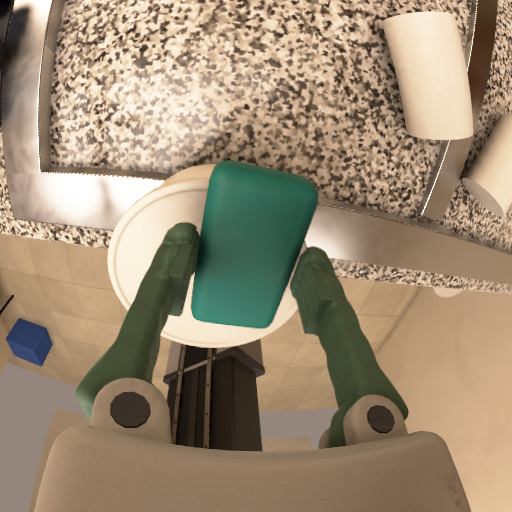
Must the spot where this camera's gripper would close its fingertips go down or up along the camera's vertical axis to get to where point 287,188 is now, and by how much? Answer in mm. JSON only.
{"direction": "up", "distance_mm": 32}

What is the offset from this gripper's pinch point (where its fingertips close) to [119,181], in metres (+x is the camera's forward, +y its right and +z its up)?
(0.078, -0.121, 0.071)

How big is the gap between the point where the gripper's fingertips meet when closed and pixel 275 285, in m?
0.020

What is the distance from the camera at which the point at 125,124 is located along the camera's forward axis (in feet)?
0.666

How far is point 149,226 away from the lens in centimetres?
16.3

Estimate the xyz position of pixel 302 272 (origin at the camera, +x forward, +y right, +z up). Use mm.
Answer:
(131, 23, -8)

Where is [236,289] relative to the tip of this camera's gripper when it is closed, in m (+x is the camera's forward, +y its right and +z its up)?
(0.002, -0.006, -0.015)

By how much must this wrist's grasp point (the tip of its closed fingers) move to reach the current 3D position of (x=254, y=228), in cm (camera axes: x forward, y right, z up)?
(-1.6, 0.4, 1.5)

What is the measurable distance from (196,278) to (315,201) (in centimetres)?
7.2

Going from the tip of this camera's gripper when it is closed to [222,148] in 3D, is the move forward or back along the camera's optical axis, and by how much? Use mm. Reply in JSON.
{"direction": "forward", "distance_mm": 91}

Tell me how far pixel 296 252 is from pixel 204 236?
0.149 feet

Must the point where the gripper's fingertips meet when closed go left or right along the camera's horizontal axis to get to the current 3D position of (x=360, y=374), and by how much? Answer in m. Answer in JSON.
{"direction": "right", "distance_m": 0.038}

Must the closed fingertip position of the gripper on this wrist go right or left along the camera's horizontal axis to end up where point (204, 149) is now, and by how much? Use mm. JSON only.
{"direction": "left", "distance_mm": 43}

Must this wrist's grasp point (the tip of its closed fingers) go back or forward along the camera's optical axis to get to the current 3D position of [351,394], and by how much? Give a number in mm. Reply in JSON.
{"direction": "back", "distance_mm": 62}

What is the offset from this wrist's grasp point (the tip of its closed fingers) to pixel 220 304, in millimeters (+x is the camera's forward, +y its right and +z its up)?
(7, -15, -24)

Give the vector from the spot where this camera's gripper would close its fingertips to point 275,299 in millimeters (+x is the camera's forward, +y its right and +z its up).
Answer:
(9, 15, -22)

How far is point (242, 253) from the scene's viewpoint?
126 millimetres

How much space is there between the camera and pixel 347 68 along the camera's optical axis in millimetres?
188

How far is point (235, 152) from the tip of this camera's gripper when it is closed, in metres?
0.136

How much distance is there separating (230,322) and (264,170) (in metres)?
0.088
